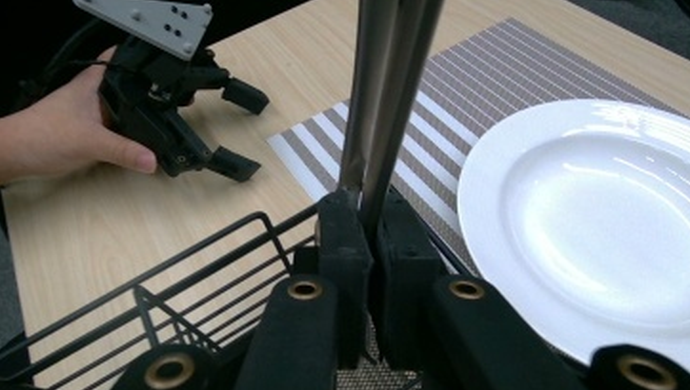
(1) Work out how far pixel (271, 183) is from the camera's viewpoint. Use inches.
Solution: About 13.8 in
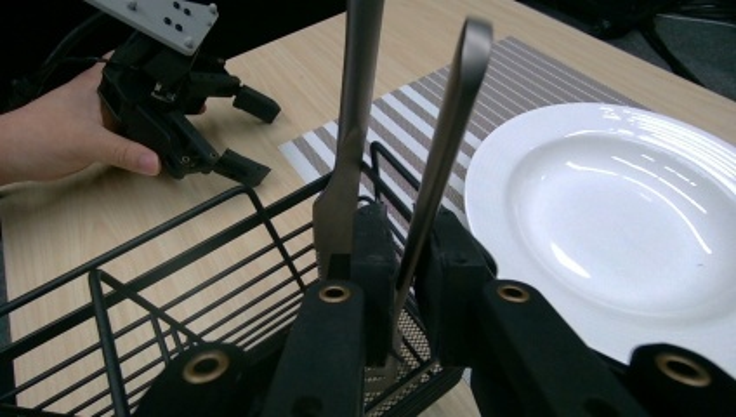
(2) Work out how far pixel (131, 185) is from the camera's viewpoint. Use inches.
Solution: About 13.1 in
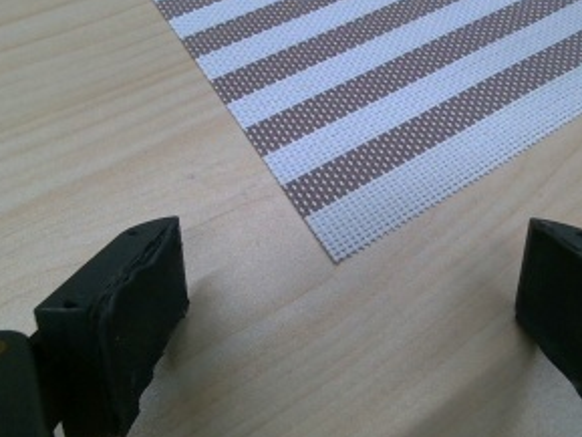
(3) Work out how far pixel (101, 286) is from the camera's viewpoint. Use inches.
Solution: About 2.7 in
